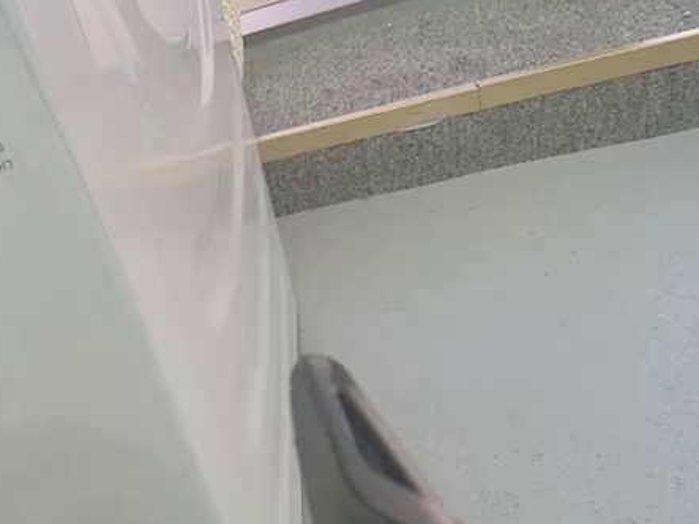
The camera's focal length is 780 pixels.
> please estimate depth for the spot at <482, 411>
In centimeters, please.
Roughly 74.1 centimeters.
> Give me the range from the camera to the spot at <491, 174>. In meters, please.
Maybe 1.062 meters.
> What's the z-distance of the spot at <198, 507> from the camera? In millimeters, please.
It's roughly 370 millimeters from the lens.
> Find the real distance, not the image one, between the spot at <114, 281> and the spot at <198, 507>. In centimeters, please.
It's about 13.9 centimeters.
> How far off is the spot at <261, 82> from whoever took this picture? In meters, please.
1.118 meters from the camera.
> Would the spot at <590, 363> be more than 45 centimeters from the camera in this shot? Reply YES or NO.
YES
